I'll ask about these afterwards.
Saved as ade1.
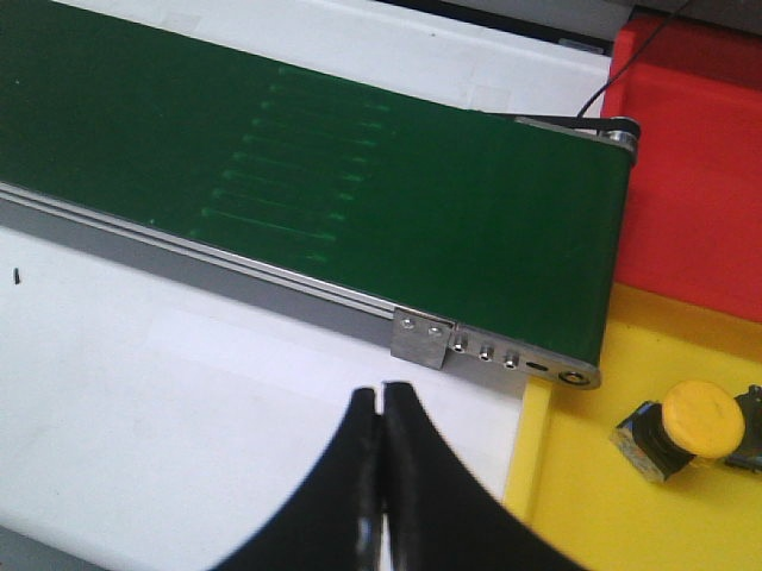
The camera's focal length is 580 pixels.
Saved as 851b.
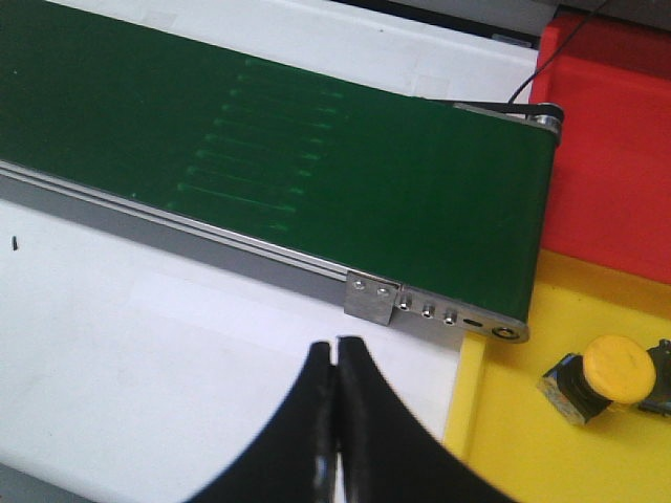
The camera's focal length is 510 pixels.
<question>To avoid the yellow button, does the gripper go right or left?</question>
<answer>Left</answer>
